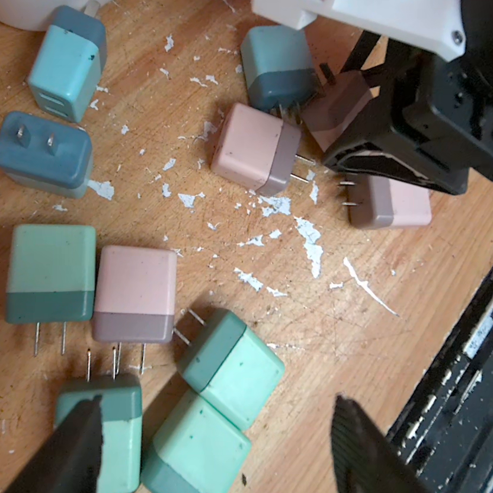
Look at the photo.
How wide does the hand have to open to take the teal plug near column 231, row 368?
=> Around 4.8cm across.
